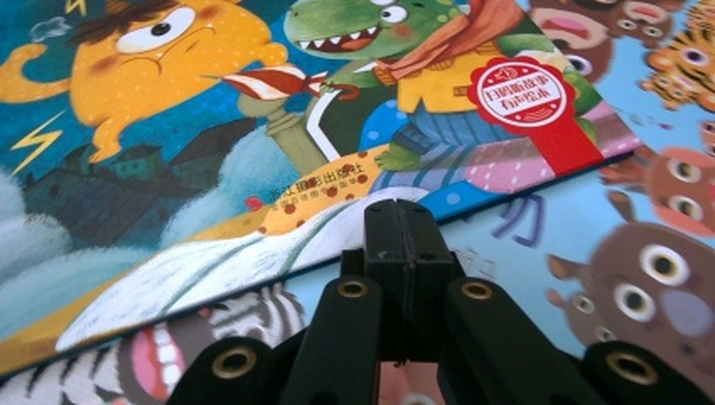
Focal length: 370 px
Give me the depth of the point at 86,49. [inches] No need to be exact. About 6in
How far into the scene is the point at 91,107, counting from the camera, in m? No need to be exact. About 0.13m
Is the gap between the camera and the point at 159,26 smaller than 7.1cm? No
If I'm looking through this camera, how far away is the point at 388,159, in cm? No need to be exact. About 12cm
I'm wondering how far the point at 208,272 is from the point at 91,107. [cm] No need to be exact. About 8cm
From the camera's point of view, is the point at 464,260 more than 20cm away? No
